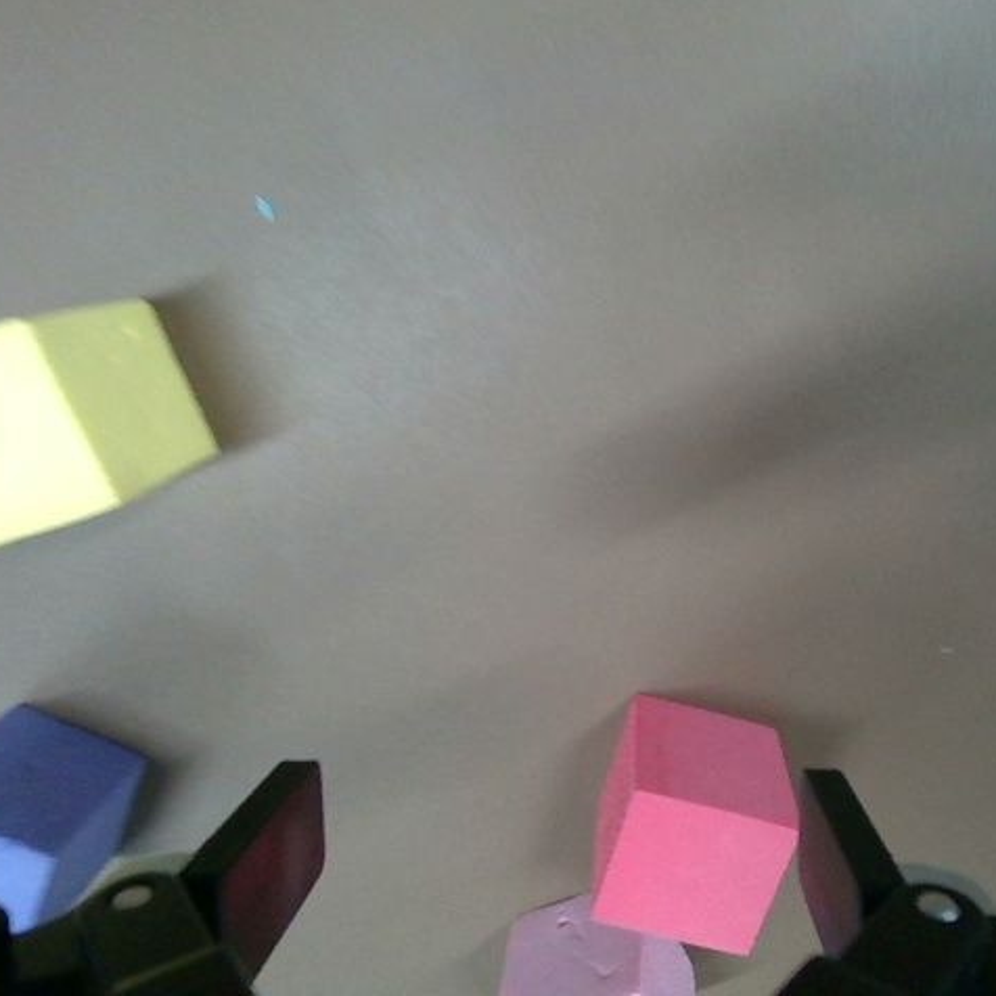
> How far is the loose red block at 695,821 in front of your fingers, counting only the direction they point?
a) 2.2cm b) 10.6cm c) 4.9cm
b
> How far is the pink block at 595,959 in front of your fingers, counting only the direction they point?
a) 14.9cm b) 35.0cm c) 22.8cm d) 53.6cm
a
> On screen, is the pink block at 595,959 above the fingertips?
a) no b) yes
a
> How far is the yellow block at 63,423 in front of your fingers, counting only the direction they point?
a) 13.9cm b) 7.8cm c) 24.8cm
b
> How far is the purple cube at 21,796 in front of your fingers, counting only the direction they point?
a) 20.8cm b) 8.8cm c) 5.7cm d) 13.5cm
d
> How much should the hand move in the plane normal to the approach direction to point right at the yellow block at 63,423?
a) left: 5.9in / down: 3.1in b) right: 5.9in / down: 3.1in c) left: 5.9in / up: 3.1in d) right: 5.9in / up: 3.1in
c
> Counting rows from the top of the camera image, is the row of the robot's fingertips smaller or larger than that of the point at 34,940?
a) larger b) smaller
b
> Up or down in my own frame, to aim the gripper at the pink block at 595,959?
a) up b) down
b
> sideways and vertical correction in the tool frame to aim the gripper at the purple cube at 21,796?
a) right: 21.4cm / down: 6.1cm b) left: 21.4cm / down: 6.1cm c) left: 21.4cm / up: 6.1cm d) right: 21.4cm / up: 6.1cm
b
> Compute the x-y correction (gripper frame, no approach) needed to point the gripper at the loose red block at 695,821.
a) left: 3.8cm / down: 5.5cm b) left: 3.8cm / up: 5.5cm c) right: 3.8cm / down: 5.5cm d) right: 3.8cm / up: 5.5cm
c
